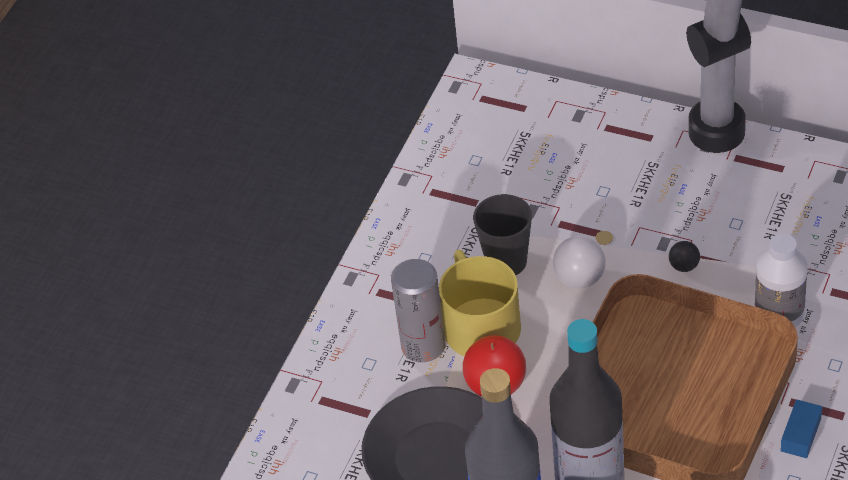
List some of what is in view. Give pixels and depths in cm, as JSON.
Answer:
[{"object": "bottle", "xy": [782, 279], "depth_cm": 255.6}]

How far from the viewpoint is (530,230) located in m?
2.67

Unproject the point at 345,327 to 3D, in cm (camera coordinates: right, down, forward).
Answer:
(-9.4, 10.5, 268.3)

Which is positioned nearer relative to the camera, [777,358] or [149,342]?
[777,358]

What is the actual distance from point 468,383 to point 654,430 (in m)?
0.22

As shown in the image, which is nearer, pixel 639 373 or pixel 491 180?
pixel 639 373

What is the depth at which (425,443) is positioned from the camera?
2556 mm

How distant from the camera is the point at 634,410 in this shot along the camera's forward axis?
2.56 m

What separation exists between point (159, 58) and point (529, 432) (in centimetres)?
184.1

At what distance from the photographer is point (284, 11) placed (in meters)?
4.03

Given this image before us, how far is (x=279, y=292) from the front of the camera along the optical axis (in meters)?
3.60

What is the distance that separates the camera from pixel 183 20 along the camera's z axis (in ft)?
13.25

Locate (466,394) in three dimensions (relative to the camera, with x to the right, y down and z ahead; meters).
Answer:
(0.049, 0.177, 2.574)

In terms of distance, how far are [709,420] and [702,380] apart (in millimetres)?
57

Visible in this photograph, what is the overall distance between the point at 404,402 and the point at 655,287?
1.088ft

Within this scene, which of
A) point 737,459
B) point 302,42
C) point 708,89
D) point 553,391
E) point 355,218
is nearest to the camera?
point 553,391

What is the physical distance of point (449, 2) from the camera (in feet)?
13.15

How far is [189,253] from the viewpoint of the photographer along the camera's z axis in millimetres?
3672
